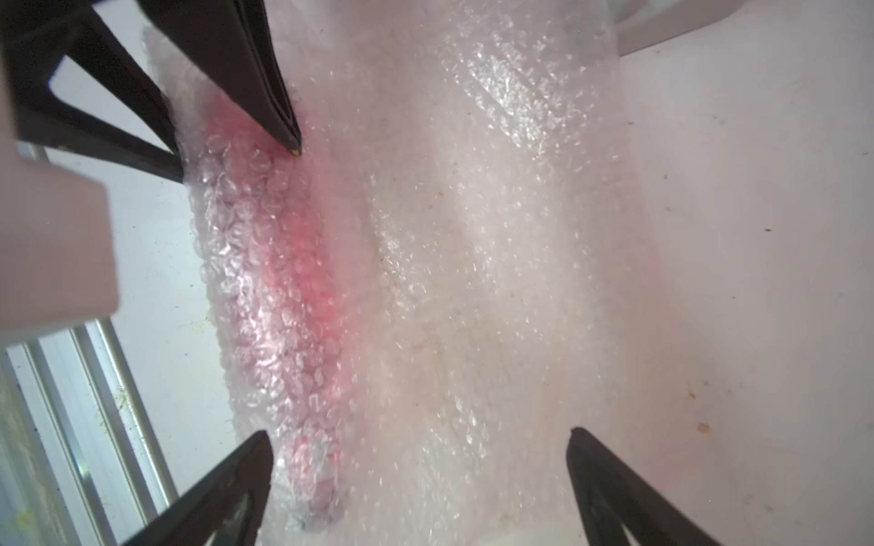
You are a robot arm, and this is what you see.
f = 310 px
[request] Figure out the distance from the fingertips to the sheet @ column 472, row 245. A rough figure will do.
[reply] The Euclidean distance from the gripper fingertips to the sheet @ column 472, row 245 is 5 inches.
